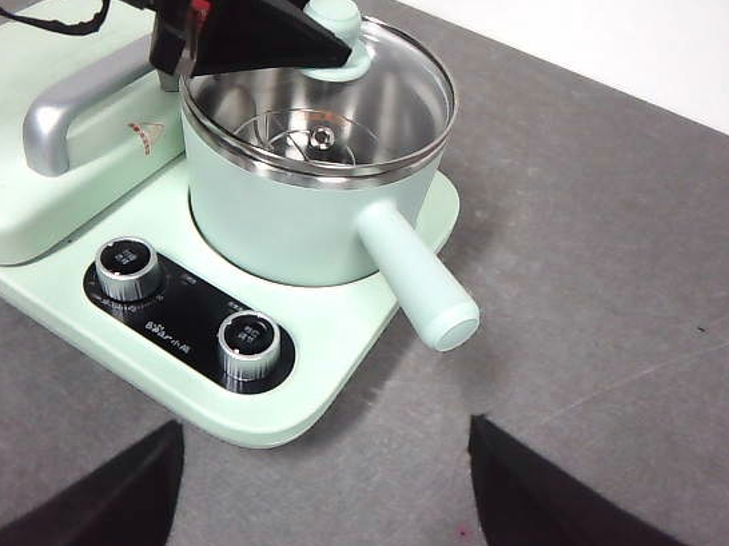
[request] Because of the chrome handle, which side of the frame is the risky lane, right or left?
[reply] left
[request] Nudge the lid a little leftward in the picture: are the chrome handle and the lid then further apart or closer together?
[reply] closer together
